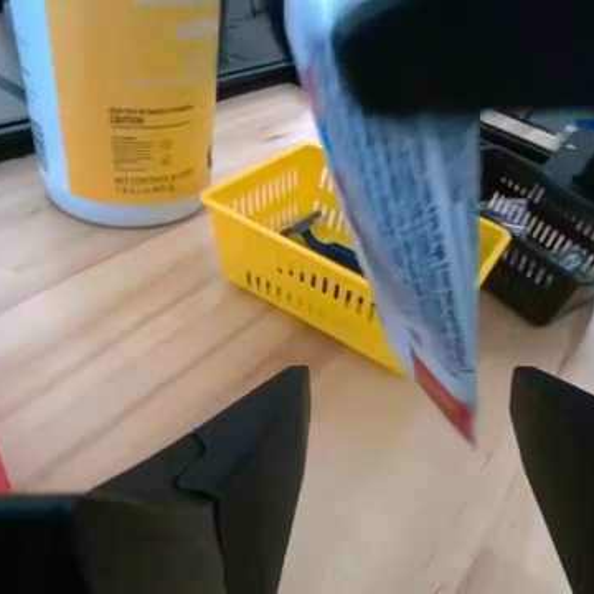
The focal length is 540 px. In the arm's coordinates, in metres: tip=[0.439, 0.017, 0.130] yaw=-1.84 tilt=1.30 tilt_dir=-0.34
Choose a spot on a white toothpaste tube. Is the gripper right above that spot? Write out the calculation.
White toothpaste tube: at (403, 216)
Where the gripper would land: (415, 395)
Gap right in the picture: about -0.015 m
Gap up in the picture: about -0.003 m
Picture right, in the arm's axes = (cos(yaw), sin(yaw)) = (cos(-1.84), sin(-1.84)) = (-0.266, -0.964)
Picture up, in the arm's axes = (-sin(yaw), cos(yaw)) = (0.964, -0.266)
Move = gap right * picture right + gap up * picture up = -0.015 * (-0.266, -0.964) + (-0.003) * (0.964, -0.266) = (0.001, 0.015) m
Goal = tip + move = (0.439, 0.017) + (0.001, 0.015) = (0.440, 0.032) m
Length of the move = sqrt(0.001^2 + 0.015^2) = 0.015 m
Lined up (within 0.02 m)? 0.015 < 0.02, so yes
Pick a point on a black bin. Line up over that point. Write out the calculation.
Black bin: at (560, 231)
Where the gripper would land: (415, 395)
Gap right in the picture: about 0.168 m
Gap up in the picture: about 0.296 m
Picture right, in the arm's axes = (cos(yaw), sin(yaw)) = (cos(-1.84), sin(-1.84)) = (-0.266, -0.964)
Picture up, in the arm's axes = (-sin(yaw), cos(yaw)) = (0.964, -0.266)
Move = gap right * picture right + gap up * picture up = 0.168 * (-0.266, -0.964) + 0.296 * (0.964, -0.266) = (0.241, -0.241) m
Goal = tip + move = (0.439, 0.017) + (0.241, -0.241) = (0.680, -0.224) m
Length of the move = sqrt(0.241^2 + (-0.241)^2) = 0.341 m
Already lined up (within 0.02 m)? 0.341 >= 0.02, so no
